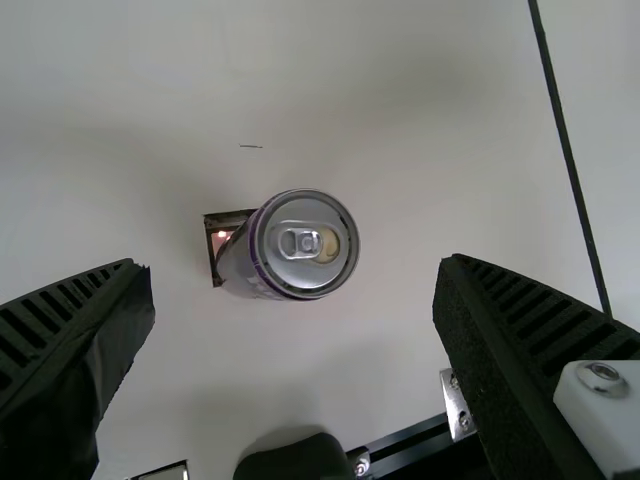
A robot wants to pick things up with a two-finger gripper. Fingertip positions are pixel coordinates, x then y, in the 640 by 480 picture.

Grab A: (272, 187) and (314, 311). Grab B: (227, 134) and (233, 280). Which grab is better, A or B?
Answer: A

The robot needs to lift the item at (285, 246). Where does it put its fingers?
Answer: [[268, 184], [313, 315]]

